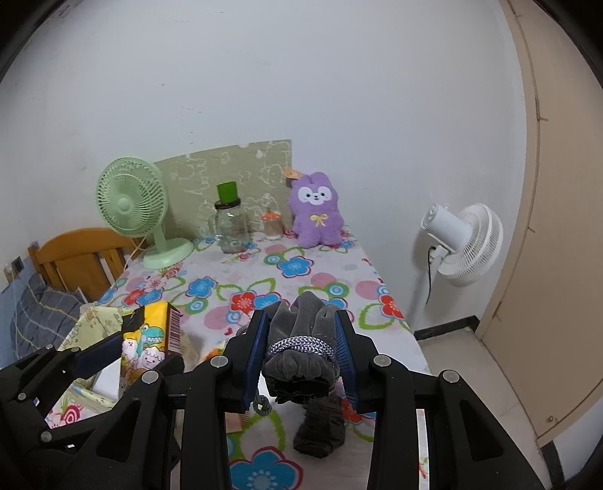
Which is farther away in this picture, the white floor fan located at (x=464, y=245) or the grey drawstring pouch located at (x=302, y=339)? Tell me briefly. That's the white floor fan.
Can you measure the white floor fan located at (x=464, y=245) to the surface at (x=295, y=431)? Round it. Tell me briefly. Around 67 cm, point to point.
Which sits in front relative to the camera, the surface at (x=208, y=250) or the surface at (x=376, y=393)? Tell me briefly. The surface at (x=376, y=393), it seems.
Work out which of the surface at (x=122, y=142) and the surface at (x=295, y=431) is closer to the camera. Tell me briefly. It's the surface at (x=295, y=431).
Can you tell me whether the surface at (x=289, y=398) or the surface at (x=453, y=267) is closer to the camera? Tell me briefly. It's the surface at (x=289, y=398).
